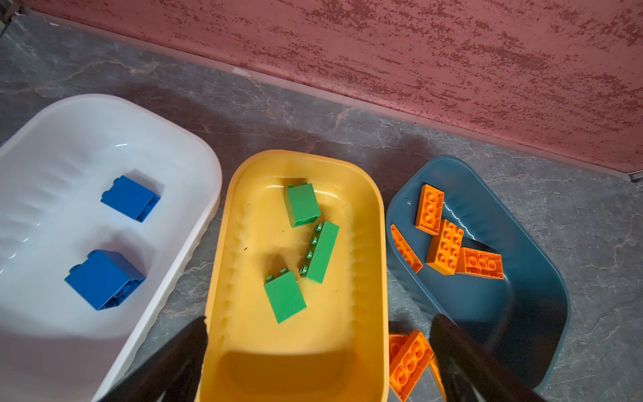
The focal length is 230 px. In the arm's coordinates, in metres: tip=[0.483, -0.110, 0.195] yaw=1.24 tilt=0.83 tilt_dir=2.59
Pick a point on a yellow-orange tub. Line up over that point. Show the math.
Yellow-orange tub: pixel (254, 334)
Where the gripper would land: (283, 303)
Offset right in the image: about -0.028 m
Offset up in the image: about -0.031 m
Image right, in the arm's axes = (cos(yaw), sin(yaw)) = (cos(1.24), sin(1.24)) = (0.325, 0.946)
Image up, in the arm's axes = (-sin(yaw), cos(yaw)) = (-0.946, 0.325)
Move = offset right * image right + offset up * image up = -0.028 * (0.325, 0.946) + (-0.031) * (-0.946, 0.325) = (0.020, -0.037) m
Goal = tip + move = (0.483, -0.110) + (0.020, -0.037) = (0.503, -0.147) m
Distance to move = sqrt(0.020^2 + (-0.037)^2) = 0.042 m
Lined up already (within 0.02 m)? 0.042 >= 0.02, so no
